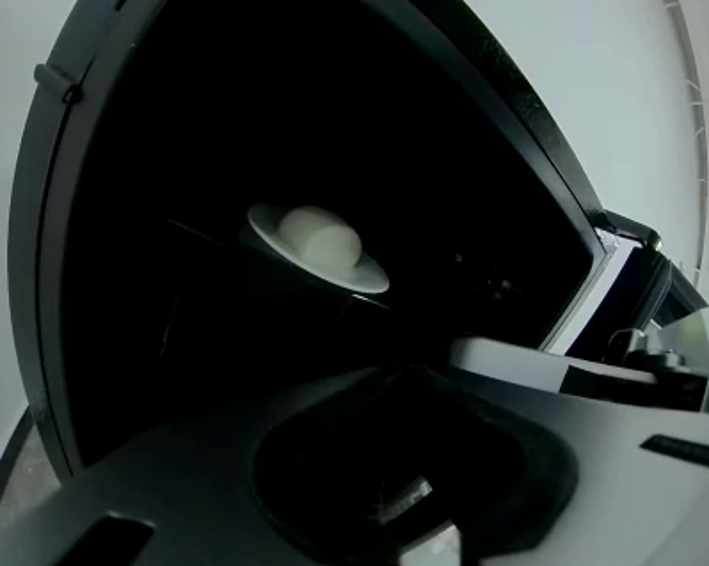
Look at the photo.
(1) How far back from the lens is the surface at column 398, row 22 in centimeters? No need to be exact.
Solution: 6 cm.
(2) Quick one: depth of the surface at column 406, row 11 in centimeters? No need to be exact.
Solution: 6 cm.
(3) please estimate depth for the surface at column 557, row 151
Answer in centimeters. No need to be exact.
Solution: 10 cm.
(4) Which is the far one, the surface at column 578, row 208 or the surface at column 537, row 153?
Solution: The surface at column 578, row 208.
